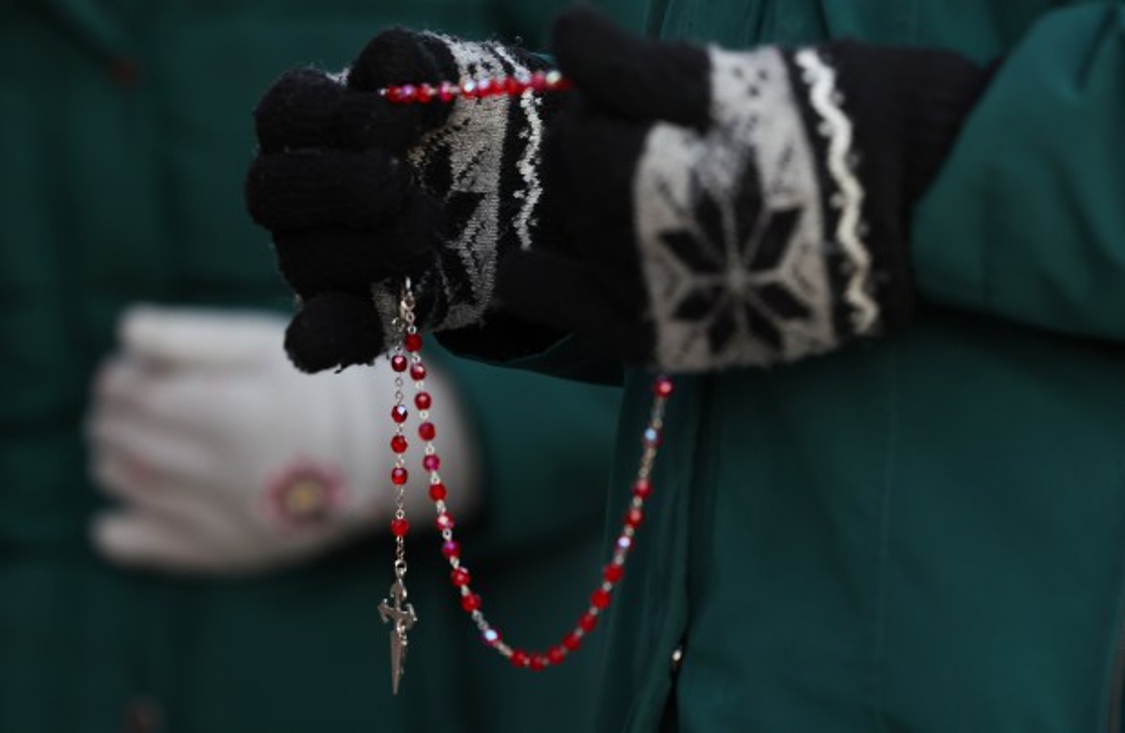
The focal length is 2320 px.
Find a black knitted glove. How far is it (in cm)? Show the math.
Pixel: (737, 193)
Edges: (505, 269), (984, 84)
Apparent size = sqrt((984 - 505)^2 + (269 - 84)^2) = 513 px
Actual size ≈ 13.0 cm
Depth = focal length * actual size / apparent size = 2320 * 13.0 / 513 = 58.8 cm
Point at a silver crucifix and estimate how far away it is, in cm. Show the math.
Pixel: (398, 630)
Edges: (396, 693), (400, 579)
Apparent size = sqrt((400 - 396)^2 + (693 - 579)^2) = 114 px
Actual size ≈ 3.5 cm
Depth = focal length * actual size / apparent size = 2320 * 3.5 / 114 = 71.2 cm
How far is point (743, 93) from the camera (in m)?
0.585
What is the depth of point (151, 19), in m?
1.044
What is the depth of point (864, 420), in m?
0.624
